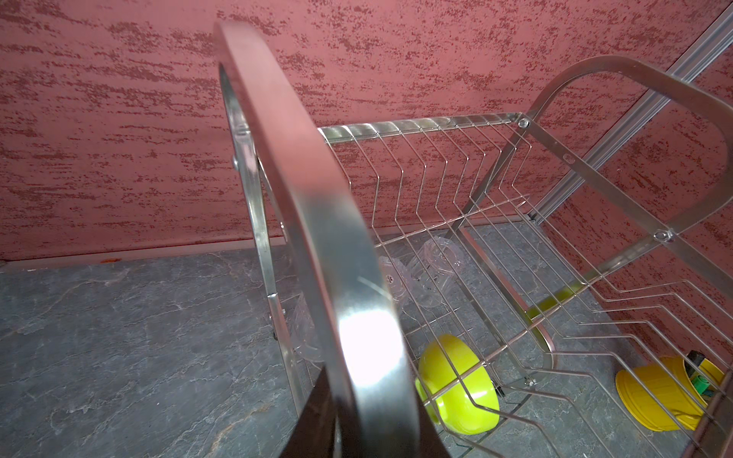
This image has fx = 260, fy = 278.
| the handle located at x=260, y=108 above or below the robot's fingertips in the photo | above |
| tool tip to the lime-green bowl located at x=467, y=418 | 285 millimetres |
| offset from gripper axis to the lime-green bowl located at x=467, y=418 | 123 millimetres to the right, then 232 millimetres down |
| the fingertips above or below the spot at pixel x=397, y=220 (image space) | below |
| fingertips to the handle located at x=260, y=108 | 24 millimetres to the left, then 84 millimetres up, then 7 millimetres forward |
